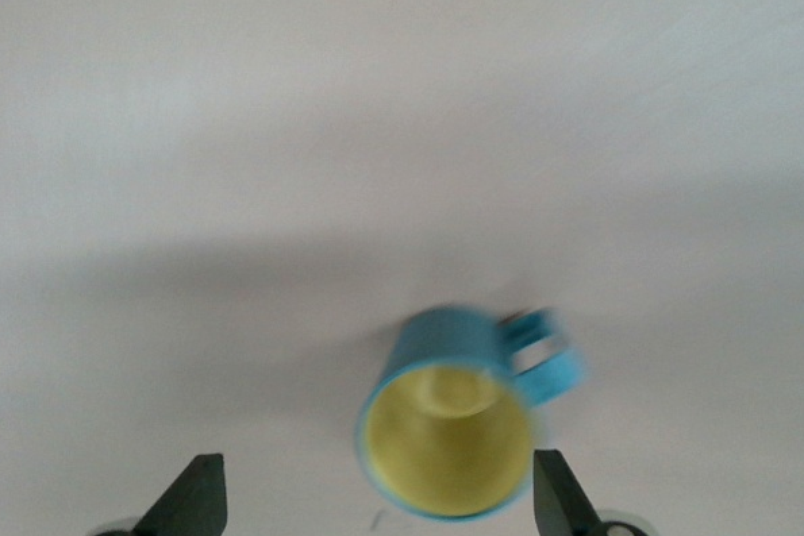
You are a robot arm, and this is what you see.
The lateral shift required before the jaws line up with the upright cup seen at 454,416 is 4 centimeters to the right.
The forward distance from the fingertips along the tool axis to the upright cup seen at 454,416 is 15 centimeters.
